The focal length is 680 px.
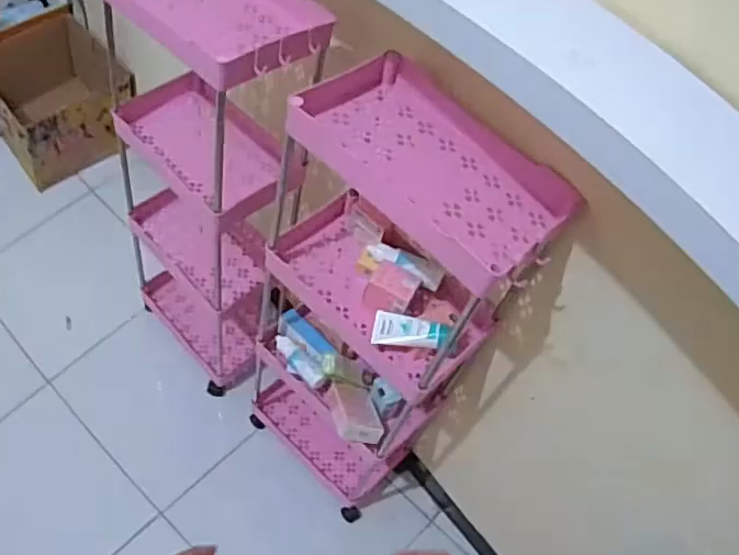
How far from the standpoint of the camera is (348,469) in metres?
1.315

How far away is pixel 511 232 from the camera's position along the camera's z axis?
0.732 m

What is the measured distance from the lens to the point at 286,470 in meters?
1.337

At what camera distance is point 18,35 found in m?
1.604

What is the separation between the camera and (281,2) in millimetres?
847

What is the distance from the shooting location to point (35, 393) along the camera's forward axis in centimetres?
133.1

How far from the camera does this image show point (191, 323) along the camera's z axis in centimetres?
145.7

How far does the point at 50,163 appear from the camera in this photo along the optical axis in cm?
160.4

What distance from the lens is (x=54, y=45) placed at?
1.746 meters
